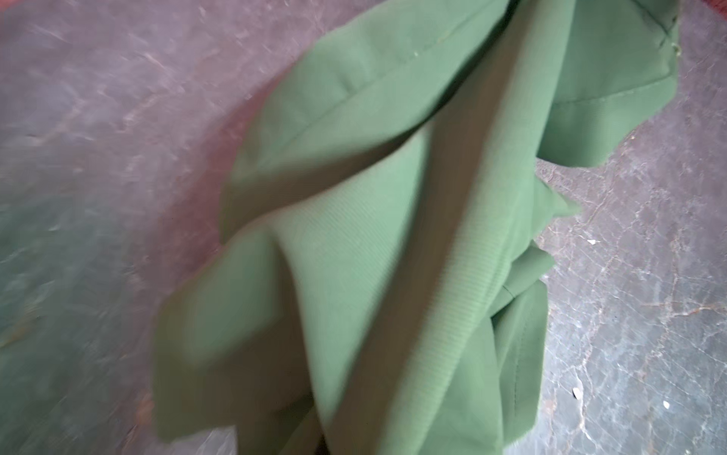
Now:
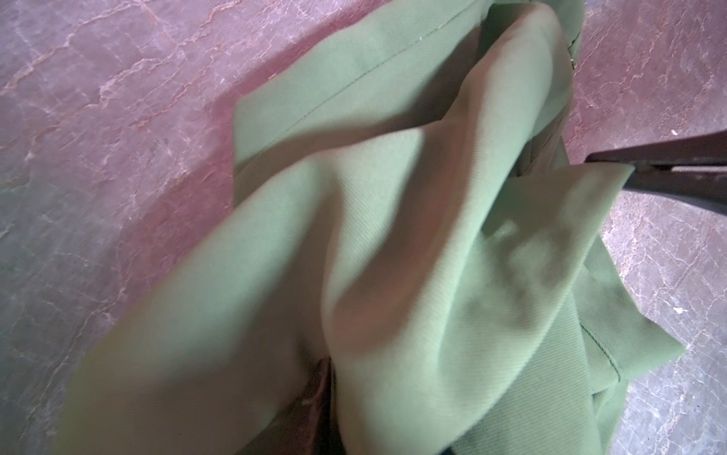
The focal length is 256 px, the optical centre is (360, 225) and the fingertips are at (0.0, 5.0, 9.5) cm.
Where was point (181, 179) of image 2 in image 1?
[184, 176]
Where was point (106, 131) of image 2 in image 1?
[130, 147]
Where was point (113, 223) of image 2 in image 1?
[137, 210]
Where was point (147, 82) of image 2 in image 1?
[157, 111]
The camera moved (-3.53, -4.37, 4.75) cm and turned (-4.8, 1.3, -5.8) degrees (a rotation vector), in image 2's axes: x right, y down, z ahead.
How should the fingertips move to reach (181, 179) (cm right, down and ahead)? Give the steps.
In image 1: (184, 176)
Lens distortion: small
With the camera's turn undone = (184, 176) rotated by (4.8, -1.3, 5.8) degrees = (178, 134)
Disparity in y = 134 - 179 = -45 px
Pixels from centre = 134 - 225 = -91 px
Depth = (focal length * move down - pixels from centre * move ahead) / disparity = (256 * (-4.37) - (-91) * 4.75) / (-45) = (-1118.72 - (-432.25)) / (-45) = -686.47 / (-45) = 15.3 cm
Right of the camera = (x - centre x) * depth / focal length = (181 - 360) * 15.3 / 256 = -10.7 cm
Down from the camera = (y - centre y) * depth / focal length = (179 - 225) * 15.3 / 256 = -2.7 cm
Offset = (right, down, depth) - fingertips = (-10.7, -2.7, 15.3) - (0.0, 5.0, 9.5) = (-10.7, -7.7, 5.8) cm
Would closing now pinch that exact spot? no
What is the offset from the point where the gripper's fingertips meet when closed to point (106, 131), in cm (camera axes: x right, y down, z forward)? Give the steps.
In image 1: (130, 147)
Lens distortion: small
With the camera's turn undone = (130, 147) rotated by (4.8, -1.3, 5.8) degrees = (122, 96)
Disparity in y = 96 - 131 = -35 px
Pixels from centre = 96 - 225 = -129 px
Depth = (focal length * move down - pixels from centre * move ahead) / disparity = (256 * (-4.37) - (-129) * 4.75) / (-35) = (-1118.72 - (-612.75)) / (-35) = -505.97 / (-35) = 14.5 cm
Right of the camera ~ -14.5 cm
Down from the camera ~ -5.0 cm
Offset = (right, down, depth) - fingertips = (-14.5, -5.0, 14.5) - (0.0, 5.0, 9.5) = (-14.5, -10.0, 5.0) cm
Would closing now pinch that exact spot? no
